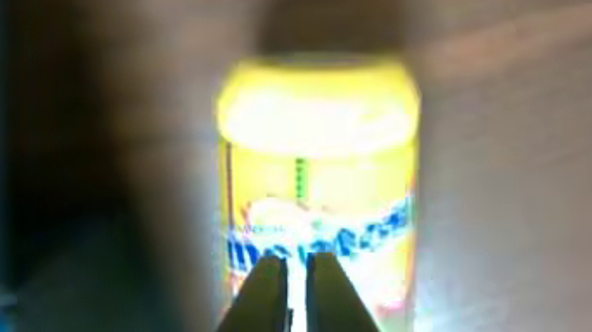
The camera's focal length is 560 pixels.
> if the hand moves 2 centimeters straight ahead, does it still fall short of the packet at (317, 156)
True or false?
true
